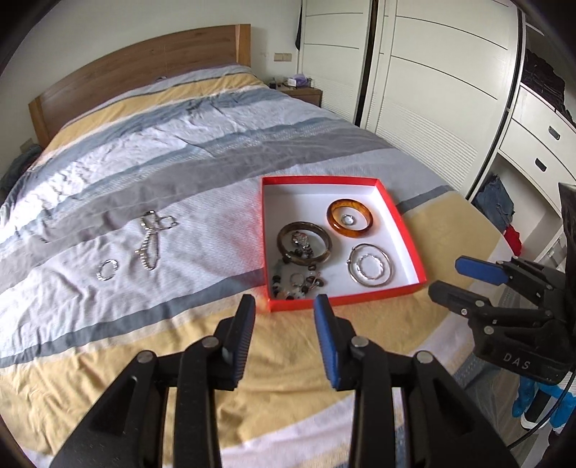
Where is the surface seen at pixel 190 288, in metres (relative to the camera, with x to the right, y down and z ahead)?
(-0.119, 0.058, 0.257)

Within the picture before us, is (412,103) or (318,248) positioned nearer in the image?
(318,248)

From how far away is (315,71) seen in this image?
1.44 metres

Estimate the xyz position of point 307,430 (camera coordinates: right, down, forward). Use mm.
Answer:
(22, 182, 156)

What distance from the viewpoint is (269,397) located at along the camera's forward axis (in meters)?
0.18

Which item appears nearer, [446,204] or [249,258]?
[249,258]

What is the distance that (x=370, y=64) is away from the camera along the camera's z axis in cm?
101.1

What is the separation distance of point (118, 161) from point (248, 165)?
0.44 meters

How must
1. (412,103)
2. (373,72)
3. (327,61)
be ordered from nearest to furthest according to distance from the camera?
(412,103) < (373,72) < (327,61)

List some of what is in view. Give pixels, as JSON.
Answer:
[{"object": "silver chain", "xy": [149, 241]}, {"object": "small silver hoop", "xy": [107, 270]}]

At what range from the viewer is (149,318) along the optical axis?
22.5 cm

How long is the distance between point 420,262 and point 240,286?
0.24m

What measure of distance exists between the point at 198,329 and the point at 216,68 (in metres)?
1.62

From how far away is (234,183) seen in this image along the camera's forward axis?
15.28 inches

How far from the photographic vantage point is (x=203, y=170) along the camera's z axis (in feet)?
1.39

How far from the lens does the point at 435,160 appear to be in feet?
3.13

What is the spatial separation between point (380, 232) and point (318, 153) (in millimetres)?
245

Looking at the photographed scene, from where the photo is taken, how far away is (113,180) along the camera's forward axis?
0.42 m
